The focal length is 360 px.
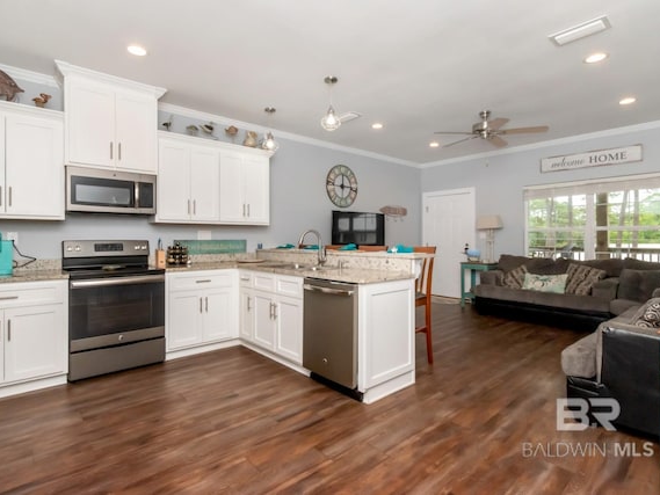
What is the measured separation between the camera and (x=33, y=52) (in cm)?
291

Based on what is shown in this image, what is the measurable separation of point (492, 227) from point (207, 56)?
4942 mm

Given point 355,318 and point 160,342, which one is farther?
point 160,342

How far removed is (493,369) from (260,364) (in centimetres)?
212

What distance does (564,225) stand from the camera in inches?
220

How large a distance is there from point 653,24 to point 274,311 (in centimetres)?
360

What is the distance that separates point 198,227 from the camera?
14.1ft

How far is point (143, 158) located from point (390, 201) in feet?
14.0

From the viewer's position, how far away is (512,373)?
3.13 m

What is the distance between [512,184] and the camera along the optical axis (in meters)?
6.02

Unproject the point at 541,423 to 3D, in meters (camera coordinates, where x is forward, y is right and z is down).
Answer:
(2.31, 1.35, 1.13)

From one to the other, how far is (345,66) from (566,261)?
430cm

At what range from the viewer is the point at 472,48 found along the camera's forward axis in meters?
2.81

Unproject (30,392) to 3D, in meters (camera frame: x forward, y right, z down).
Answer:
(2.80, -2.31, 1.12)

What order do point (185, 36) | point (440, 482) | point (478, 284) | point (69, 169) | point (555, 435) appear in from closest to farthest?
point (440, 482) → point (555, 435) → point (185, 36) → point (69, 169) → point (478, 284)

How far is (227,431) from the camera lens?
2.23m

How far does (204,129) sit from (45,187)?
5.60ft

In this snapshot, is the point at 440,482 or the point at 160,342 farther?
the point at 160,342

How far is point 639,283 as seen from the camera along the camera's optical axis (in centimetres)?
425

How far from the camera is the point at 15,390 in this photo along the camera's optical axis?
277 cm

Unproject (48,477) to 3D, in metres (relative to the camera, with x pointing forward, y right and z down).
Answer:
(1.81, -1.41, 1.15)

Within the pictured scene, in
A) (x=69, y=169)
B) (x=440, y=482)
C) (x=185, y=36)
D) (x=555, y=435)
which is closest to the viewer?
(x=440, y=482)
